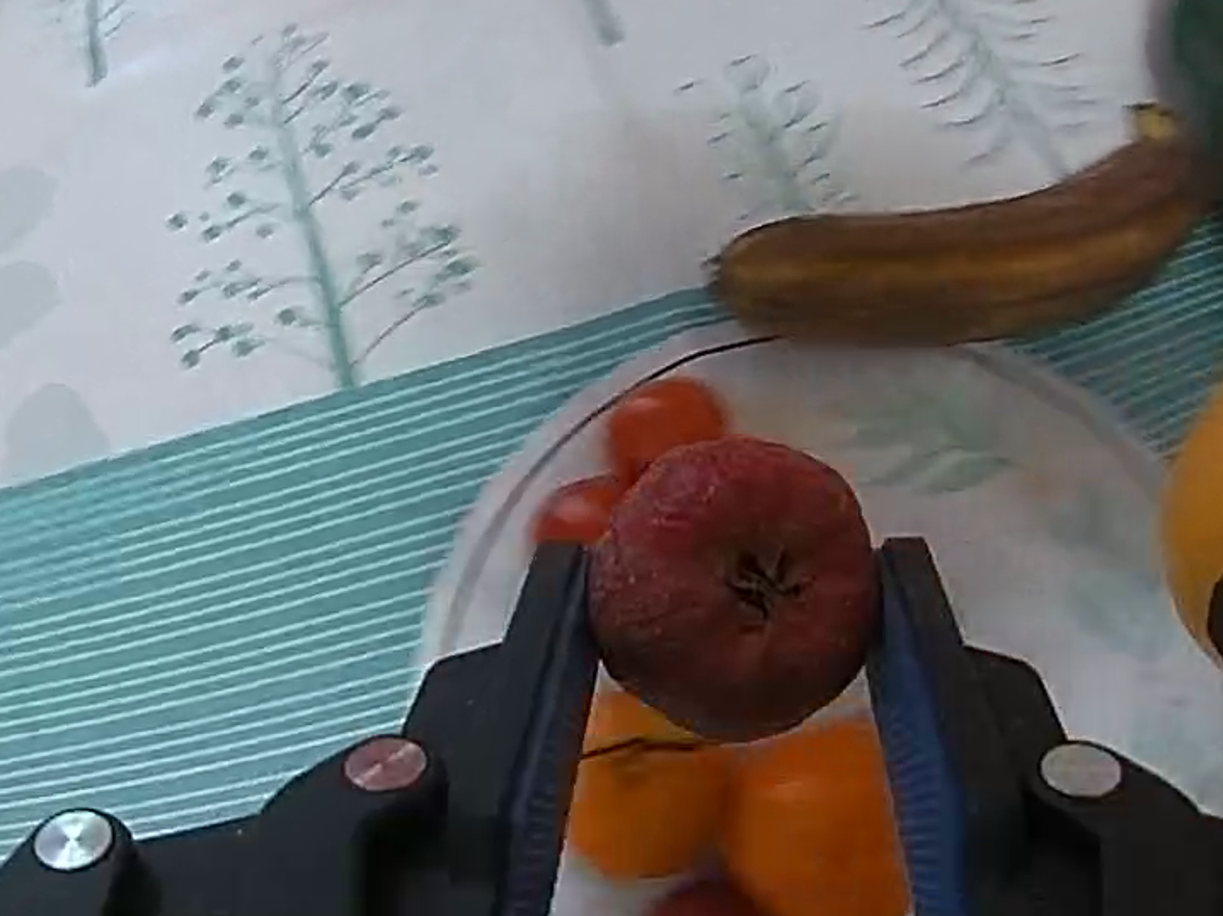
<question>Sorting the round dark brown fruit at (734, 586) and the small orange fruit at (809, 840) by pixel row counted from the top, largest first, which ends up first in the list: the round dark brown fruit at (734, 586) or the small orange fruit at (809, 840)?</question>
<answer>the small orange fruit</answer>
<question>Which side border of the image, right or left, has less space between it and the small orange fruit at (809, 840)?</question>
<answer>right</answer>
<question>If x were measured rightward from the left edge, which of the small orange fruit at (809, 840) and the image centre would have the higher x, the object or the centre?</question>
<answer>the object</answer>
<question>If pixel size alone were used to judge real size, would that method overestimate or underestimate the small orange fruit at (809, 840) relative to the round dark brown fruit at (734, 586)?</question>
<answer>underestimate</answer>
